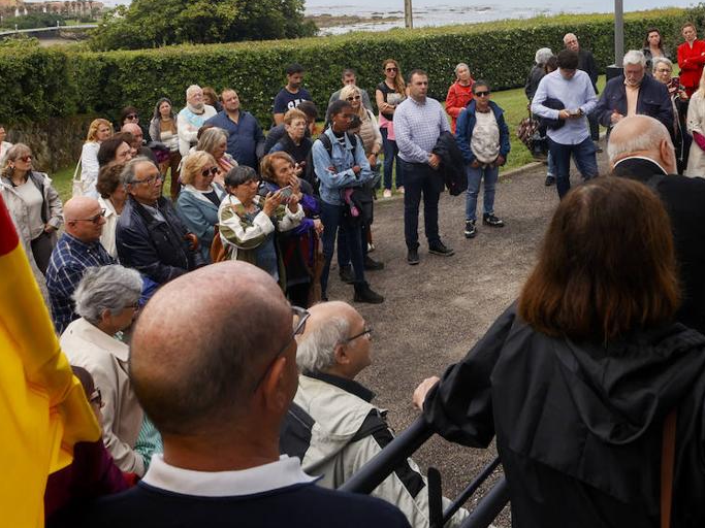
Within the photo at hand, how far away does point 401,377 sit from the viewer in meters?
7.08

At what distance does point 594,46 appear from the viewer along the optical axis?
29076 millimetres

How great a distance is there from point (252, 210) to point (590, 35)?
2436 cm

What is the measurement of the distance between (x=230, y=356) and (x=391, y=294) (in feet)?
24.6

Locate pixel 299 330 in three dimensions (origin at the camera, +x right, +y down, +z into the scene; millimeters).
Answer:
(-181, 232, 3196)

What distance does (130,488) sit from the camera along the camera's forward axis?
154 centimetres

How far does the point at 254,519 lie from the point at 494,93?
91.3 feet

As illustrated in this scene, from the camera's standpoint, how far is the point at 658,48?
45.4ft

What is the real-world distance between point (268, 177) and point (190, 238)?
120 centimetres

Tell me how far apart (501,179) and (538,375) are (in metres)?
11.5

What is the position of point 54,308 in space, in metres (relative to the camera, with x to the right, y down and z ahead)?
(-1.79, 0.27, 5.61)

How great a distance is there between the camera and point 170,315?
4.88ft

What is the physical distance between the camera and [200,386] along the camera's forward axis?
4.78 feet

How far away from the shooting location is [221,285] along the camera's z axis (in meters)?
1.51

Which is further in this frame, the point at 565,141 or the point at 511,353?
the point at 565,141

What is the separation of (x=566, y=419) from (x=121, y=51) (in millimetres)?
23208

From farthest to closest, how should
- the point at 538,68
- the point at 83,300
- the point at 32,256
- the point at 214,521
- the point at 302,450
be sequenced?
the point at 538,68
the point at 32,256
the point at 83,300
the point at 302,450
the point at 214,521

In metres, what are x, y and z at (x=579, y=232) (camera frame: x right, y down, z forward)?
(0.50, -0.07, 1.99)

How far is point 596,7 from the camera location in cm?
4557

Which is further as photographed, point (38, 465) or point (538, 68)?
point (538, 68)

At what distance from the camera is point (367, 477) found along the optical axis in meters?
2.10

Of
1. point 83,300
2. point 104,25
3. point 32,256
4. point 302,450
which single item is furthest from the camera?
point 104,25

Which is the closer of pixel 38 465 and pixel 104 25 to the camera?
pixel 38 465
